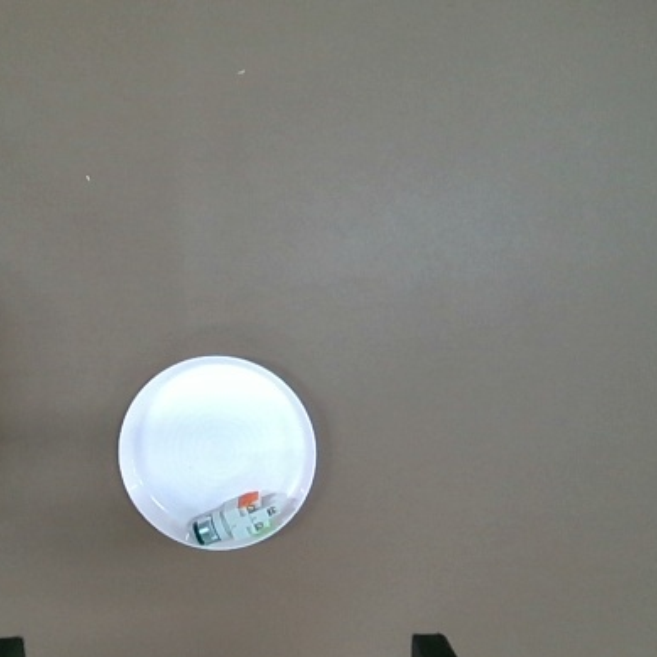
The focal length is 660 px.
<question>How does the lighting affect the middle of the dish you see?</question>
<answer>It looks very bright and washed out.</answer>
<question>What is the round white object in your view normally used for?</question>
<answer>Holding or serving food</answer>
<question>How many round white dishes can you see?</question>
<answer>There is one round white dish.</answer>
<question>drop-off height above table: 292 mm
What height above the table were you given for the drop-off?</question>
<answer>The drop-off height is 292 mm above the table.</answer>
<question>For my lab report, what is the width of the thing at pixel (208, 431)? Answer in cm.</question>
<answer>18.5 centimetres, roughly.</answer>
